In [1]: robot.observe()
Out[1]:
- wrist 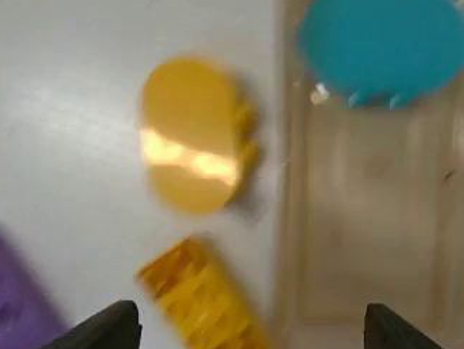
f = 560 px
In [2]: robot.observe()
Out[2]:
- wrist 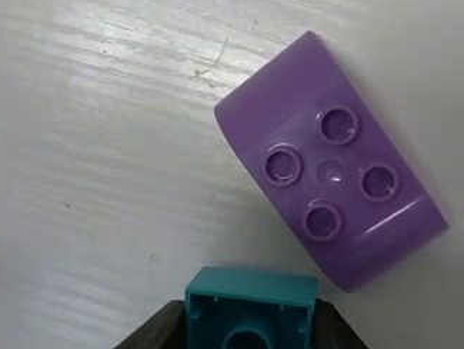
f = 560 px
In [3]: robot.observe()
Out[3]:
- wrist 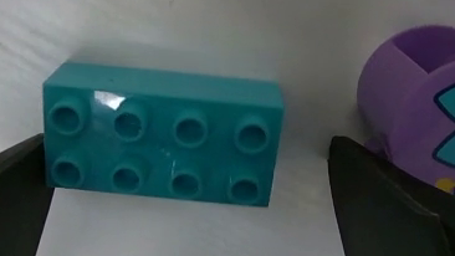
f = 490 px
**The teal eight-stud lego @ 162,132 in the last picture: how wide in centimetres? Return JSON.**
{"estimate_cm": 3}

